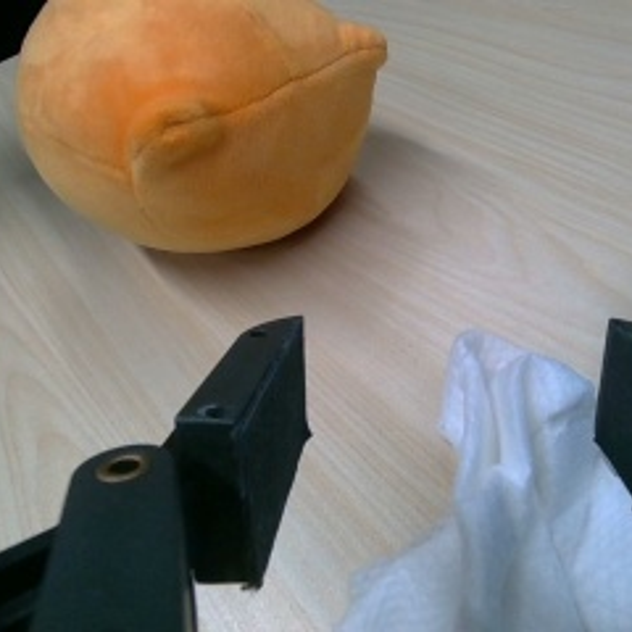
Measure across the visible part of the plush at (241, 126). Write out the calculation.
Physical size ≈ 12.0 cm
Edges: (19, 126), (364, 126)
Apparent size = 364 - 19 = 345 px
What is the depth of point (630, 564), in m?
0.13
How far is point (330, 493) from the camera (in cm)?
16.9
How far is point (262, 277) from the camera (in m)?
0.24
